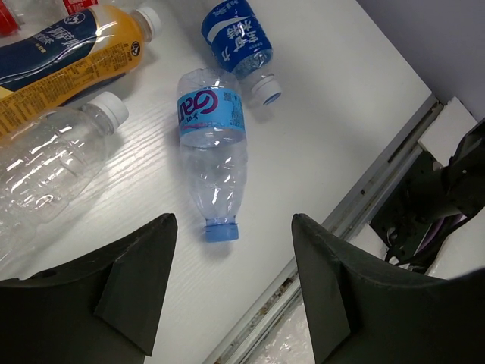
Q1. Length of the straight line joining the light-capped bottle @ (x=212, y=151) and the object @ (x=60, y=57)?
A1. Approximately 140 millimetres.

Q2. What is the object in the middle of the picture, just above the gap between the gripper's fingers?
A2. A clear plastic bottle

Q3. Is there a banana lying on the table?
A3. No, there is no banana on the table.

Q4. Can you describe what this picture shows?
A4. A gripper with two black fingers is over a pale surface where several plastic bottles are lying, with a dark floor area and some equipment off to the right.

